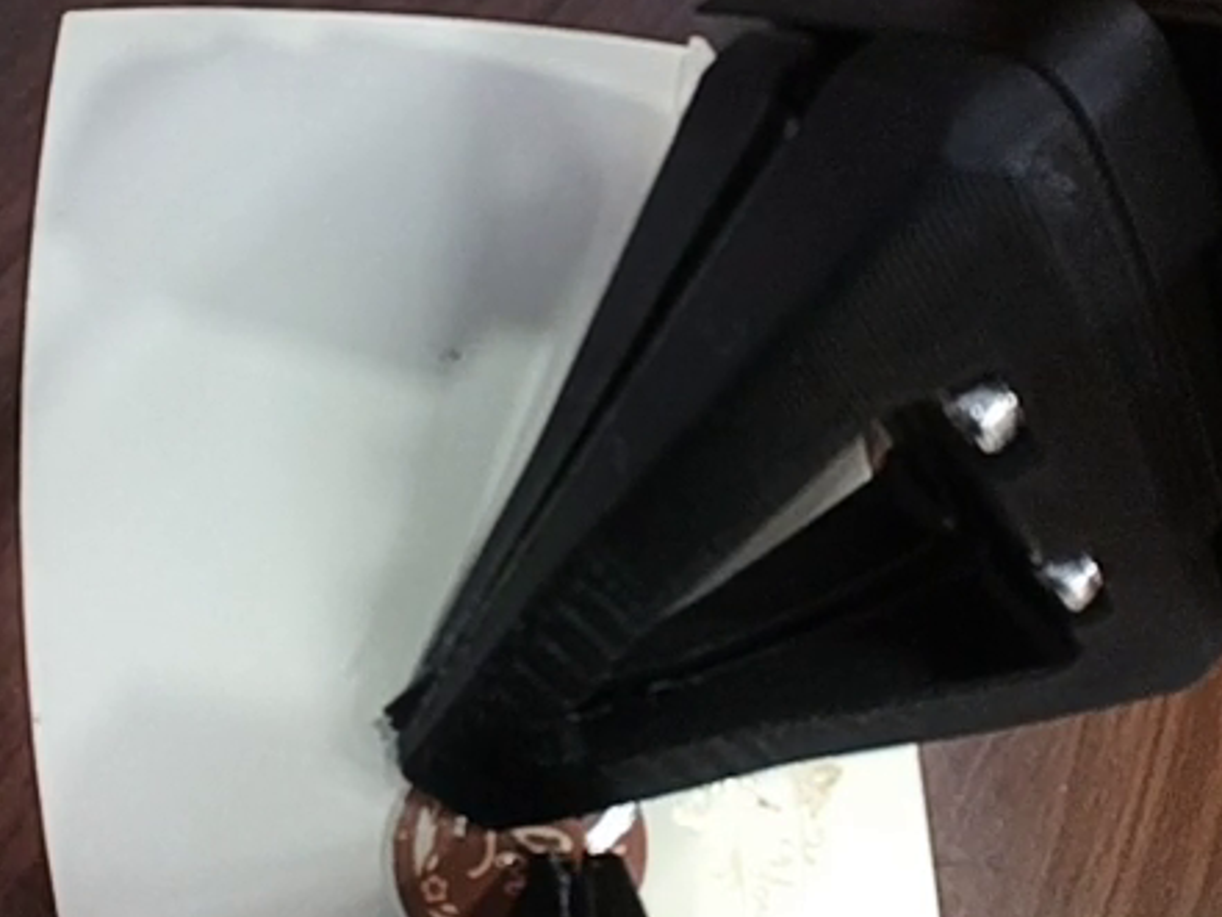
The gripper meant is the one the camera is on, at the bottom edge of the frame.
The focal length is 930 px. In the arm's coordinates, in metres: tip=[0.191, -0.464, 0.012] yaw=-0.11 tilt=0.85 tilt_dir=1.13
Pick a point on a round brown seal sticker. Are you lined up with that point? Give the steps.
Round brown seal sticker: at (461, 874)
Where the gripper would land if it went straight down: (560, 887)
Error right in the picture ≈ -0.012 m
Error up in the picture ≈ 0.002 m
Picture right, in the arm's axes = (cos(yaw), sin(yaw)) = (cos(-0.11), sin(-0.11)) = (0.994, -0.110)
Picture up, in the arm's axes = (-sin(yaw), cos(yaw)) = (0.110, 0.994)
Move = error right * picture right + error up * picture up = -0.012 * (0.994, -0.110) + 0.002 * (0.110, 0.994) = (-0.012, 0.003) m
Target = tip + move = (0.191, -0.464) + (-0.012, 0.003) = (0.179, -0.461) m
Distance to move = sqrt((-0.012)^2 + 0.003^2) = 0.012 m
Lined up (within 0.02 m)? 0.012 < 0.02, so yes
